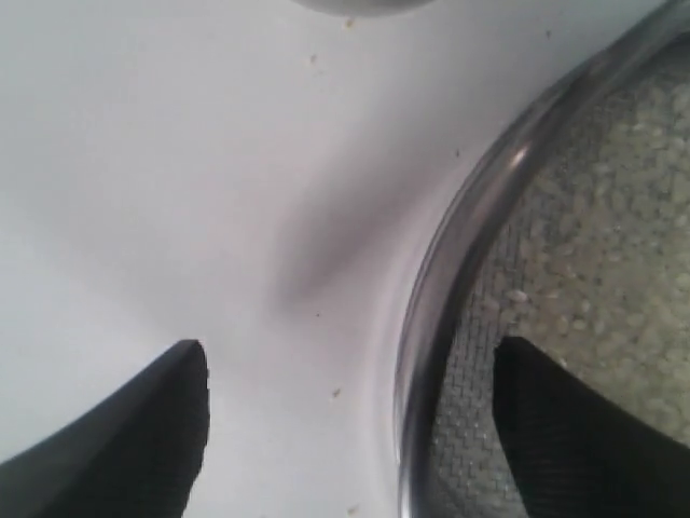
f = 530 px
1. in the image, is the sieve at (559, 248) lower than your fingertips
No.
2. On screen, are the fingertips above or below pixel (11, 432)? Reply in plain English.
In the 2D image, the fingertips are above pixel (11, 432).
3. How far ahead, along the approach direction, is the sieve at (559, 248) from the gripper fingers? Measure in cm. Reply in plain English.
Measured along the approach axis, the fingertips are short of the sieve at (559, 248) by 2.2 centimeters.
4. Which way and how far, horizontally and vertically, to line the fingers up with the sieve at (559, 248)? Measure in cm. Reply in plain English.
Lining up the fingers on the sieve at (559, 248) means moving them 5.2 centimeters right and 2.2 centimeters up.
